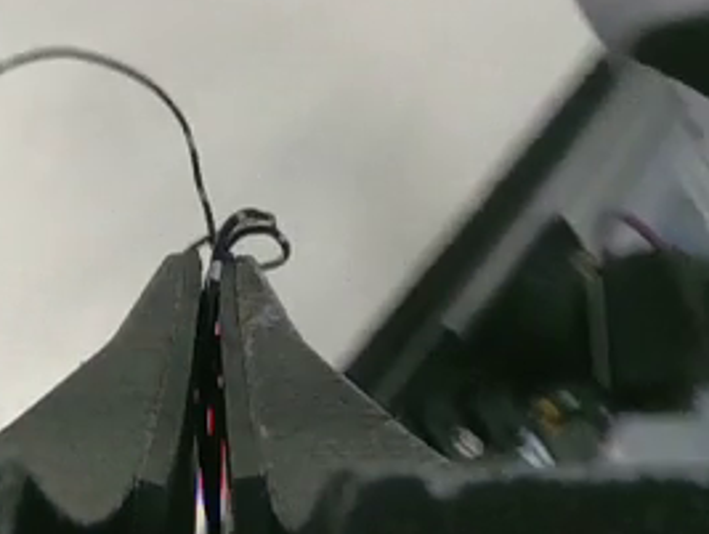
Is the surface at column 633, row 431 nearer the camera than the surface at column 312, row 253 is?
No.
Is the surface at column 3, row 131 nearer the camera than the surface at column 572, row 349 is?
Yes.
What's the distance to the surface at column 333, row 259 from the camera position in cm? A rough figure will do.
Estimated at 59 centimeters.
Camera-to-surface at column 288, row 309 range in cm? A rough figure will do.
Roughly 56 centimeters.
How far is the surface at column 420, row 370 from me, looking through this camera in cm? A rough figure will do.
61 centimeters, roughly.
